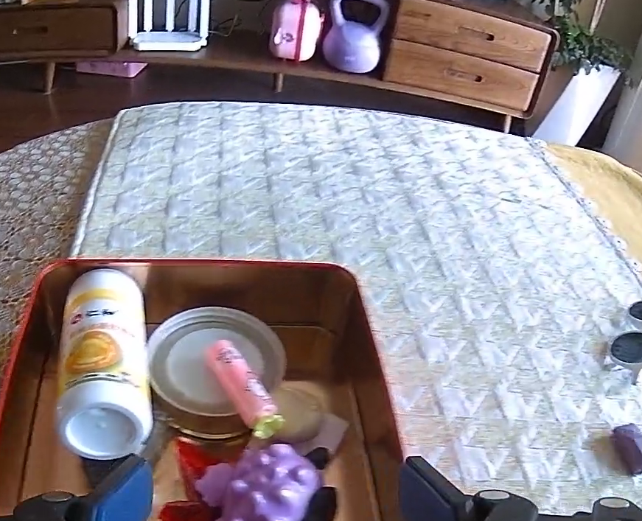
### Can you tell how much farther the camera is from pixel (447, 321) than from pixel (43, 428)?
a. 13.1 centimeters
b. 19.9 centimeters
a

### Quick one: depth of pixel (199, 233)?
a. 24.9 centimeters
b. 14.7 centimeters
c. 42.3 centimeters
c

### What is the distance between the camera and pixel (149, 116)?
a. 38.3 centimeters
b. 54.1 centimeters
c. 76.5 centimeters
b

